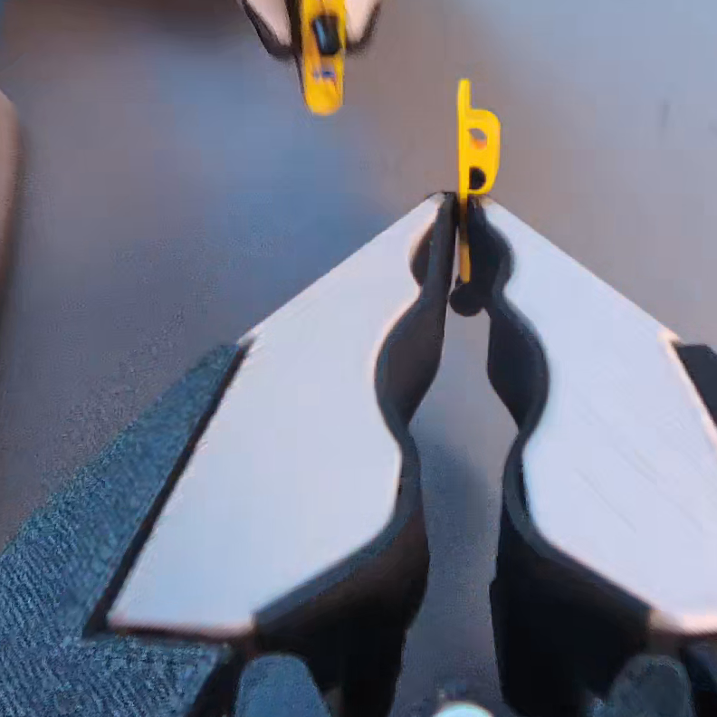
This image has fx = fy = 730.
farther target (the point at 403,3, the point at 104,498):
point at 403,3
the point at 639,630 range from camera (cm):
6.4
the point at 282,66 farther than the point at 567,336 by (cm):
16.2
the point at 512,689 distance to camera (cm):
16.0
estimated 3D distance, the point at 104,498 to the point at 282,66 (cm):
21.1
